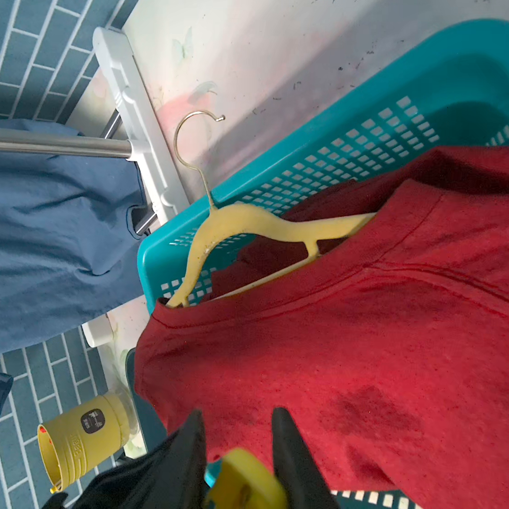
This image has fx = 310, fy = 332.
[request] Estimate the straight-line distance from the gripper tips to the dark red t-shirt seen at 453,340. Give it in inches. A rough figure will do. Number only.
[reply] 5
